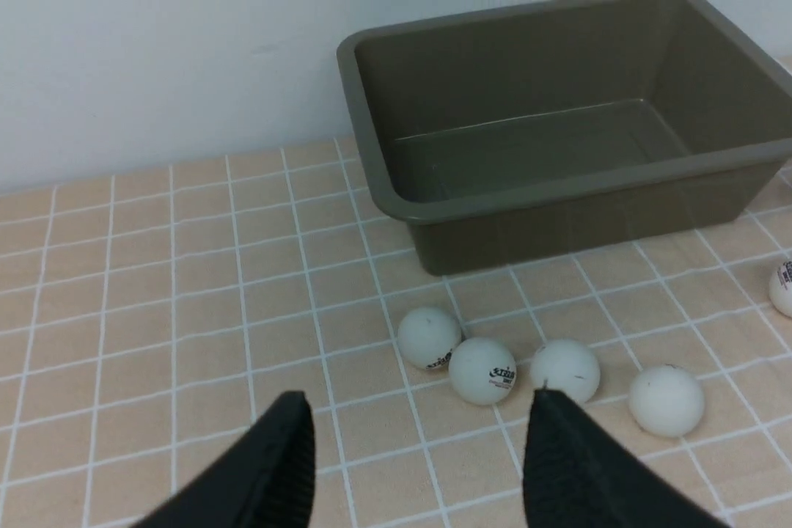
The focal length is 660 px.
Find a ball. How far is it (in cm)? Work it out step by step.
Pixel: (482, 365)
Opposite edges: (482, 337), (482, 405)
Span in the image = 405 - 337 = 68 px
Real span ~ 3.9 cm
Depth = focal length * real span / span in the image = 660 * 3.9 / 68 = 37.9 cm
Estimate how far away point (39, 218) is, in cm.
53.8
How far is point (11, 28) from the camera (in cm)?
47.8
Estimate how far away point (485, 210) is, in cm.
38.9
